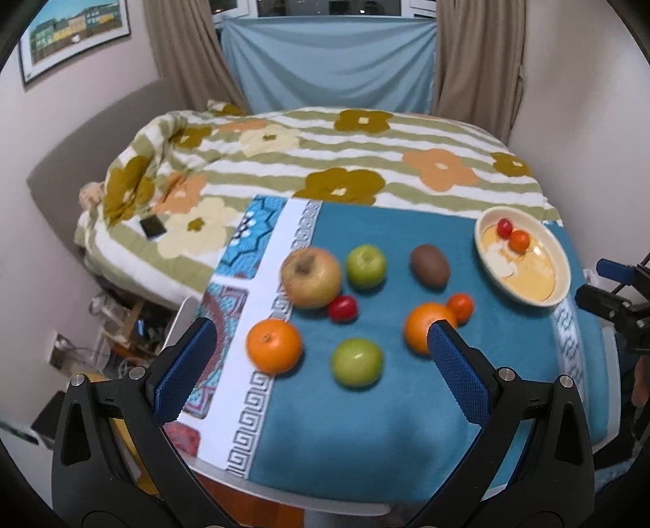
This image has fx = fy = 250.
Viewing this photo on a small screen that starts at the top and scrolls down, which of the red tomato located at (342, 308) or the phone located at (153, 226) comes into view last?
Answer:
The red tomato
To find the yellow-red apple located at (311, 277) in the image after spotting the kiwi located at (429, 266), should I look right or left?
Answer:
Left
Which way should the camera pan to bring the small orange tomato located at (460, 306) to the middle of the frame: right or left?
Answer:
Right
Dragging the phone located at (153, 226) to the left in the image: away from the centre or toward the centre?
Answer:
Away from the centre
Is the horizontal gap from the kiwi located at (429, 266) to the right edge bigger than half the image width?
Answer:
No
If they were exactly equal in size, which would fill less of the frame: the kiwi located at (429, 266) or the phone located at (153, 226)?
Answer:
The phone
